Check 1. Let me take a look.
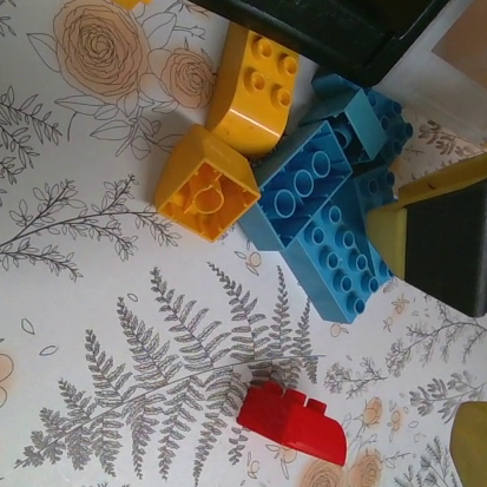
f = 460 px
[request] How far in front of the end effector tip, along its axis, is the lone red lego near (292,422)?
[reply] 82 mm
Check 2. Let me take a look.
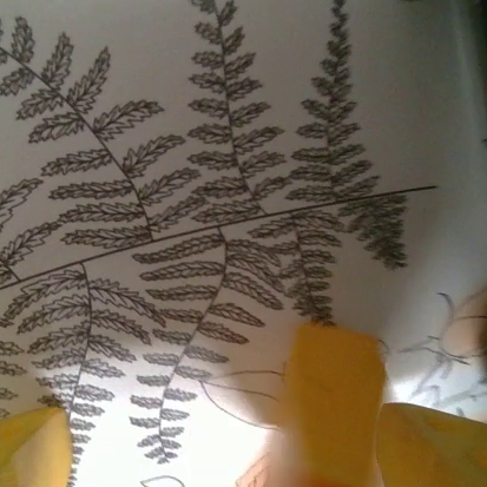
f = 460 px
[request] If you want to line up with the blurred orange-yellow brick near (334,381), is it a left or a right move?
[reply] Right
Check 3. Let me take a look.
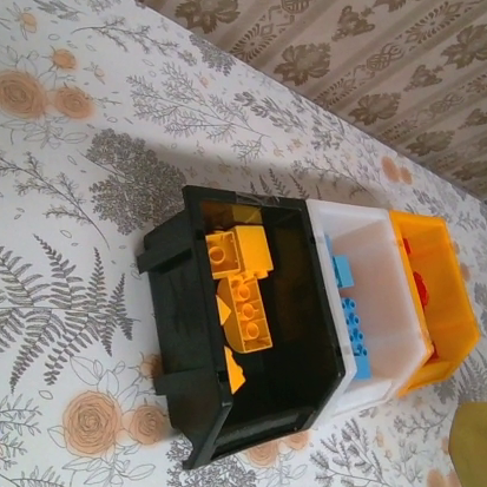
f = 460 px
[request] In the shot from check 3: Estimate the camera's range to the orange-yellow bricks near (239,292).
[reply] 385 mm
